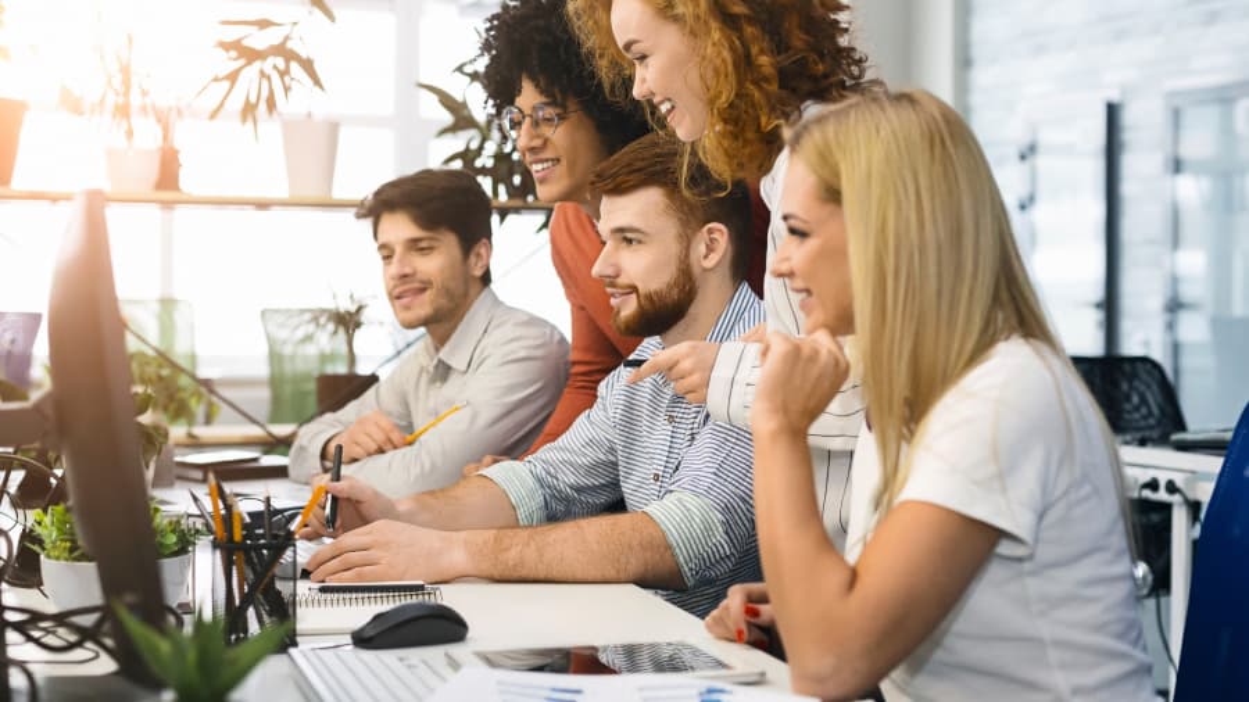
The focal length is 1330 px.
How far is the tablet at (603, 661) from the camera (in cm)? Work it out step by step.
Edge pixels: (476, 657), (762, 671)
Actual size across the line of sight ≈ 26.3 cm
Size in pixels = √((762 - 476)² + (671 - 657)²) = 286 px
Depth = focal length · actual size / size in pixels = 1330 · 26.3 / 286 = 122.3 cm
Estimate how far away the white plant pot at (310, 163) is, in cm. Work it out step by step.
Edge pixels: (309, 116), (309, 198)
Actual size across the line of sight ≈ 19.4 cm
Size in pixels = 198 - 116 = 82 px
Depth = focal length · actual size / size in pixels = 1330 · 19.4 / 82 = 314.7 cm
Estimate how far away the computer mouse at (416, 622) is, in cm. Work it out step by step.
Edge pixels: (350, 636), (468, 627)
Actual size across the line of sight ≈ 11.6 cm
Size in pixels = √((468 - 350)² + (636 - 627)²) = 118 px
Depth = focal length · actual size / size in pixels = 1330 · 11.6 / 118 = 130.7 cm
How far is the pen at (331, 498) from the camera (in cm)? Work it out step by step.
Edge pixels: (336, 443), (329, 531)
Actual size across the line of sight ≈ 11.9 cm
Size in pixels = √((336 - 329)² + (531 - 443)²) = 88 px
Depth = focal length · actual size / size in pixels = 1330 · 11.9 / 88 = 179.9 cm
